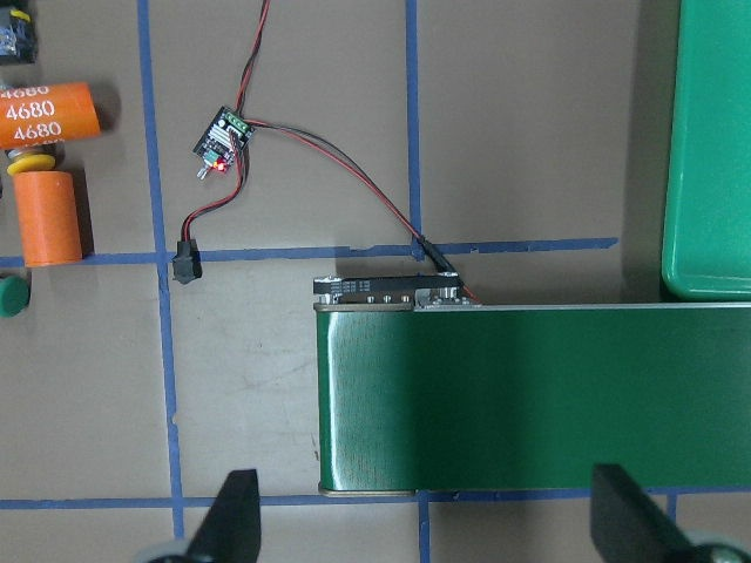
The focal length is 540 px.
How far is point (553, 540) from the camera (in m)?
0.527
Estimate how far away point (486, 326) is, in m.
0.436
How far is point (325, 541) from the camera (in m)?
0.530
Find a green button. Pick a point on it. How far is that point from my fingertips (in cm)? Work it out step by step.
Where the fingertips would meet: pixel (420, 478), depth ≈ 16.0 cm
Green button: pixel (14, 287), depth ≈ 49.7 cm
Forward = object depth - fingertip depth = 49.7 - 16.0 = 33.7 cm
Right of the fingertips ≈ -34.6 cm
Down from the fingertips ≈ -5.4 cm
Total distance = √(forward² + right² + down²) = √(33.7² + (-34.6)² + (-5.4)²) = 48.6 cm
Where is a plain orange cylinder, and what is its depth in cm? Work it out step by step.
Position in the image: (45, 196)
Opposite edges: (41, 171), (53, 264)
Size in the image = √((53 - 41)² + (264 - 171)²) = 94 px
Actual size ≈ 8.1 cm
Depth = focal length × actual size / size in the image = 540 × 8.1 / 94 = 46.5 cm
